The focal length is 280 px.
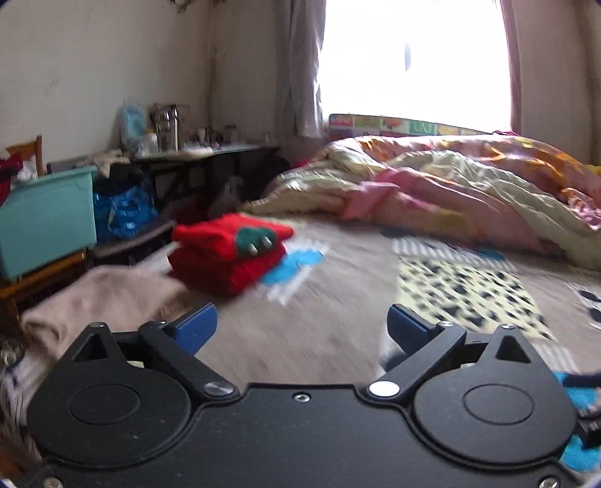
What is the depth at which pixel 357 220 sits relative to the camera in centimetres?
85.3

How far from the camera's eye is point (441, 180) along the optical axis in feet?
2.60

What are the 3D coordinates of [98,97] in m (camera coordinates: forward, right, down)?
(1.067, -1.105, -0.785)

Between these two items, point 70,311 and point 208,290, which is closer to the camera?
point 70,311

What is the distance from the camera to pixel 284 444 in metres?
0.04

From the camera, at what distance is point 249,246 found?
0.44 meters

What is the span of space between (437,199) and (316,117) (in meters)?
1.08

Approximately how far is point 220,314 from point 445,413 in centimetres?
38.6

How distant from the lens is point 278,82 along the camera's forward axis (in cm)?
168.0

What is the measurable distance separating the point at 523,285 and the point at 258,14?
2.23 meters

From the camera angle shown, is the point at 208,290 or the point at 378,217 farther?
the point at 378,217

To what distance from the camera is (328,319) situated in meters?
0.40

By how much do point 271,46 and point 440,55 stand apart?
1158 millimetres

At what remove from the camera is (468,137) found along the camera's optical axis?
0.95 meters

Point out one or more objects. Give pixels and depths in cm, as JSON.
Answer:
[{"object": "folded red sweater", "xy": [229, 255], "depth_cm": 42.0}]

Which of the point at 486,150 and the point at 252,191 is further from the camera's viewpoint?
the point at 252,191

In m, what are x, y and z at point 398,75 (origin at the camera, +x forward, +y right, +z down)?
(1.497, 0.619, -1.069)

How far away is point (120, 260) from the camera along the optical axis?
0.86m
